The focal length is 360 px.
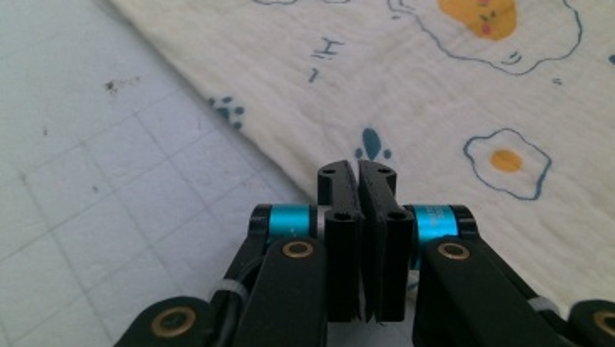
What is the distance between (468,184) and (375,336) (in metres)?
0.060

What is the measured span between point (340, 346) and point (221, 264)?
1.60 inches

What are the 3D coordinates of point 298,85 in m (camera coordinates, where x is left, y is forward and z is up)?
(0.003, 0.142, 0.034)

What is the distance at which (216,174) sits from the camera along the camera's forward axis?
0.400ft

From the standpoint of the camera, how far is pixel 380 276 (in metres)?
0.077

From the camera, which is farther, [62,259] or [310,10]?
[310,10]

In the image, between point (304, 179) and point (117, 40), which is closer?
point (304, 179)

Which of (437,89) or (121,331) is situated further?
(437,89)

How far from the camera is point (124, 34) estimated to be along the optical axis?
0.506 ft

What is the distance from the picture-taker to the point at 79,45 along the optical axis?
15.0 cm

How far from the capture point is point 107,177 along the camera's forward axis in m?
0.120

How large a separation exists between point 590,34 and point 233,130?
167mm

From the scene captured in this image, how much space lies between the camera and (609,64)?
15.3cm

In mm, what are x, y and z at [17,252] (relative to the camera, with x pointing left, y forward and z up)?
(85, 108, -23)

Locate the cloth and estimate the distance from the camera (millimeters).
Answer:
[465,75], 147 millimeters

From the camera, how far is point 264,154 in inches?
4.97

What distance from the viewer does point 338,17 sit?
0.534ft
